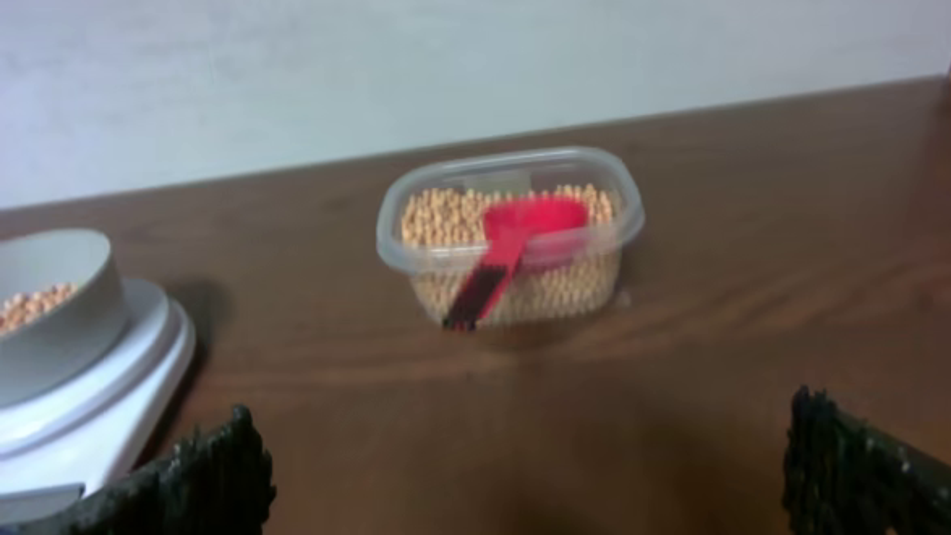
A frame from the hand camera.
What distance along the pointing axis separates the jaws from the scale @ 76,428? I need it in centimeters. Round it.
14 centimeters

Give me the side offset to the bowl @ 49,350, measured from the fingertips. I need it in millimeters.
239 millimeters to the left

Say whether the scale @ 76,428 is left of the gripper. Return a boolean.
True

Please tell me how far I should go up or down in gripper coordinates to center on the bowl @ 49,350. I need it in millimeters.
78 millimeters down

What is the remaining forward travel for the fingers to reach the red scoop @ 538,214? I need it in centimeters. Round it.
25 centimeters

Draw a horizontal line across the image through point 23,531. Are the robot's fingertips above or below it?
Above

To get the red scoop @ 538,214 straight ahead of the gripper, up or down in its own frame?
Down

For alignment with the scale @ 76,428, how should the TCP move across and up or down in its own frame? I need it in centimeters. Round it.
23 centimeters to the left, 12 centimeters down

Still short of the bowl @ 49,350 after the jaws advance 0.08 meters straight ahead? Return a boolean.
True

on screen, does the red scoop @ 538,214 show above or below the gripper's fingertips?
Above

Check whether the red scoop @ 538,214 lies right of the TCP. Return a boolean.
True

